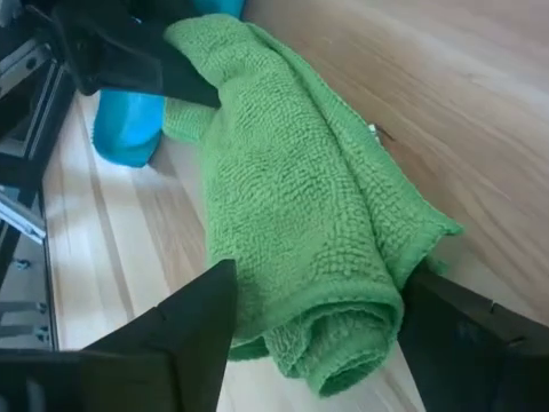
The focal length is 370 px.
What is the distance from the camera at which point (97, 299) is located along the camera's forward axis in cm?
28.7

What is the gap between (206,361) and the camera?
75 mm

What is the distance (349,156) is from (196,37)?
9.6 cm

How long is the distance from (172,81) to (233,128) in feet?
0.171

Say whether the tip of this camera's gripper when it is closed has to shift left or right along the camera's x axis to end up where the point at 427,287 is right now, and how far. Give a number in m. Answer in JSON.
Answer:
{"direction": "right", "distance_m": 0.024}

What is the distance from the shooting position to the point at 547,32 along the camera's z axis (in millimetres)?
97

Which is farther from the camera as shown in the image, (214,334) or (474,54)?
(474,54)

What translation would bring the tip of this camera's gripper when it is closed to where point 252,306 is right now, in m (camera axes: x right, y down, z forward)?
(-0.016, 0.007, -0.012)

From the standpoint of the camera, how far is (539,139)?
94mm

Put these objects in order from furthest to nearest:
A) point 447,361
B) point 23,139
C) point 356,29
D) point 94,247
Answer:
point 23,139 → point 94,247 → point 356,29 → point 447,361

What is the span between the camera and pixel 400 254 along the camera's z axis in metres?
0.091

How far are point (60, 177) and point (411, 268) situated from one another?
1.451ft

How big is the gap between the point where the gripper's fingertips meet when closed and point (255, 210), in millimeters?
24

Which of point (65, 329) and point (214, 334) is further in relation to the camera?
point (65, 329)

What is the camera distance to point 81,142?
15.16 inches

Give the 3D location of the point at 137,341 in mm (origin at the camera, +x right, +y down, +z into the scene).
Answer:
(-22, 22, 60)

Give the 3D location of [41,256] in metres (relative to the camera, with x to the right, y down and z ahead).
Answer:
(-0.271, 0.059, 0.428)

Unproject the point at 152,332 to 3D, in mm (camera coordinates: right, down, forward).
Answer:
(-21, 22, 63)

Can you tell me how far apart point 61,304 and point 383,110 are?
35.1 centimetres

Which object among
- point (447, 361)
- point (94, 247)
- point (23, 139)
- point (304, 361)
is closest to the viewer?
point (447, 361)

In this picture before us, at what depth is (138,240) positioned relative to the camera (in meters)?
0.250

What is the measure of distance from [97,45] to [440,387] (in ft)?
0.614

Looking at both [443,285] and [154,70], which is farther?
[154,70]

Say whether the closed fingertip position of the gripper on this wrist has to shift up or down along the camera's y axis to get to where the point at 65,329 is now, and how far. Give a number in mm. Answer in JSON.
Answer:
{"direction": "down", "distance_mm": 92}

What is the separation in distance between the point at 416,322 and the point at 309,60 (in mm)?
118

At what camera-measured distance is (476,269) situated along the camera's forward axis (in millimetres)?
100

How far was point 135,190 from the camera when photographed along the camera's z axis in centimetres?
26.8
